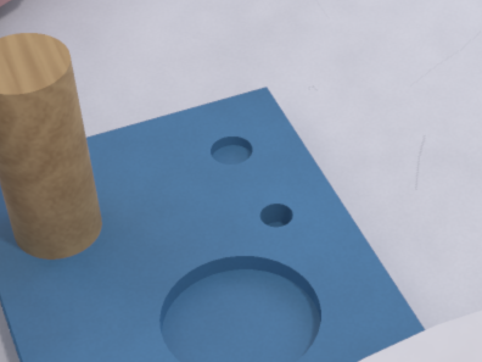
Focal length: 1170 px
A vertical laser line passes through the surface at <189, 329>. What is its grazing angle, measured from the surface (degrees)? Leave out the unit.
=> 90
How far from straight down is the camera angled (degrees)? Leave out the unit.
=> 46
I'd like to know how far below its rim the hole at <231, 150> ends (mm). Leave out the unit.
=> 3
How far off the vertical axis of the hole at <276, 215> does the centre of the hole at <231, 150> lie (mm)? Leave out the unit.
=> 27
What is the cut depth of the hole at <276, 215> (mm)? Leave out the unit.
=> 7
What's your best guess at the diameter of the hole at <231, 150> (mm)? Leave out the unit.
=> 11
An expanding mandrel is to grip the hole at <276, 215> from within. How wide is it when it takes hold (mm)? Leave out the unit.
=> 8
